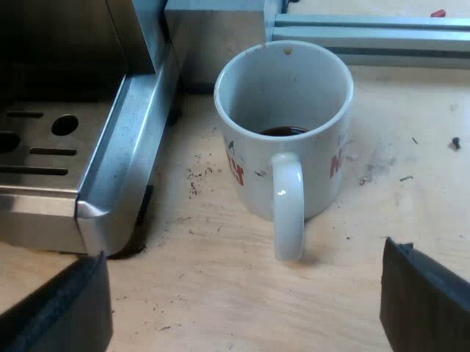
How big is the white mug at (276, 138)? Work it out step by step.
Actual size ≈ 12.1 cm
Edges: (266, 218), (290, 41)
Size in pixels = √((290 - 266)² + (218 - 41)²) = 179 px
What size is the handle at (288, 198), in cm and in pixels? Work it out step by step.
Actual size ≈ 6.5 cm
Edges: (286, 152), (291, 259)
Size in pixels = √((291 - 286)² + (259 - 152)²) = 107 px
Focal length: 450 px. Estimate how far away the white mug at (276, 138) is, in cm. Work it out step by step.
Distance = focal length × actual size / size in pixels = 450 × 12.1 / 179 = 30.4 cm
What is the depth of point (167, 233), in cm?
32.8
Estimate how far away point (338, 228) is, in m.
0.316
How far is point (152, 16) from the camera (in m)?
0.332
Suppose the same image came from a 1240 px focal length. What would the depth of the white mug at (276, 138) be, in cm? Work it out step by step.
Distance = focal length × actual size / size in pixels = 1240 × 12.1 / 179 = 83.8 cm
